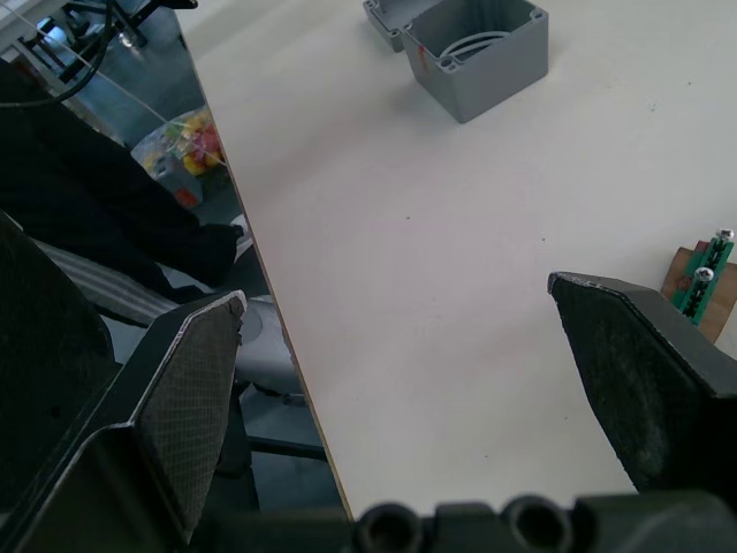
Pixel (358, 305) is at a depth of 270 millimetres.
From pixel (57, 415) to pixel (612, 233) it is 294 millimetres.
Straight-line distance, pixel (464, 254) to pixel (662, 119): 141 millimetres.
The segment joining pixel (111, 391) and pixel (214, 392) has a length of 22 millimetres.
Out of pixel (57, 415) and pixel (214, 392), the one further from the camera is pixel (57, 415).
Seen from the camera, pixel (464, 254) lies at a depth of 260 millimetres.
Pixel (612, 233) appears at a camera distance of 233 millimetres.
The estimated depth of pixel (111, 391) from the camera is 63 millimetres.
